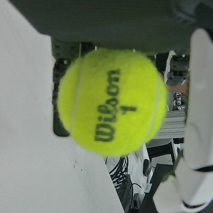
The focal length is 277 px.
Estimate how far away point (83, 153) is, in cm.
63.8
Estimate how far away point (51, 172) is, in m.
0.52
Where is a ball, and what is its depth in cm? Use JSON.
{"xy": [112, 102], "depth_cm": 10.7}
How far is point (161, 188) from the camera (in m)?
0.12
